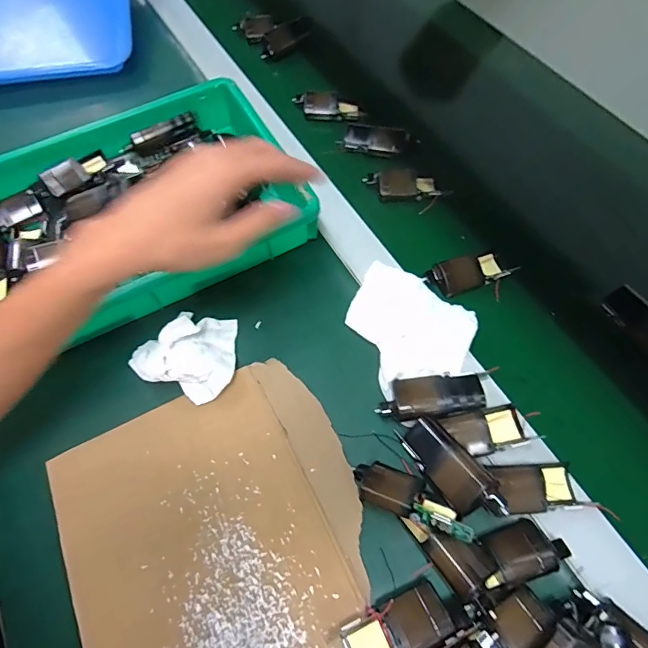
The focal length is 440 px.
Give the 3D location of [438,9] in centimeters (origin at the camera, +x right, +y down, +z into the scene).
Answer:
(30.8, -84.5, 119.1)

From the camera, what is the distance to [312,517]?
0.356m

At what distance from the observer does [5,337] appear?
0.956 ft

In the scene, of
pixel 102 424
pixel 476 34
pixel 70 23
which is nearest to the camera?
pixel 102 424

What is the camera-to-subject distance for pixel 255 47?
0.674 meters

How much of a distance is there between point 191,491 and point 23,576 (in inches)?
5.50

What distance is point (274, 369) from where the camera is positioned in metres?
0.417

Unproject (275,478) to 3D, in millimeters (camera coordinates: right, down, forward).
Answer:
(-41, 131, 371)

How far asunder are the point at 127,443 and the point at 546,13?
16.90 inches

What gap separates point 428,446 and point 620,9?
0.299 metres

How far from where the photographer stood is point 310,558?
0.342 meters

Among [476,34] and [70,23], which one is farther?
[476,34]

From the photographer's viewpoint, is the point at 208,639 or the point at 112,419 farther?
the point at 112,419

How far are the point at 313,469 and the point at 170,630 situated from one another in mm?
156

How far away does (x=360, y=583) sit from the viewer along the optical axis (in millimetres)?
335

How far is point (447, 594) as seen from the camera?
0.337 m

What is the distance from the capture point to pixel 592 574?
33.6cm

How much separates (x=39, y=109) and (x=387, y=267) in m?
0.573

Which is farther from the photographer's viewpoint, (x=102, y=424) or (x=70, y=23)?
(x=70, y=23)

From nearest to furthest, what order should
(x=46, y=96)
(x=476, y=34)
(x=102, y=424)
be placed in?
(x=102, y=424), (x=46, y=96), (x=476, y=34)

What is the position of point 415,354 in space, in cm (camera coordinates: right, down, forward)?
(8.6, 2.9, 41.3)

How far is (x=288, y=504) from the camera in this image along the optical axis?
0.361m

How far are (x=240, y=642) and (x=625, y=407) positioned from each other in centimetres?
39.5
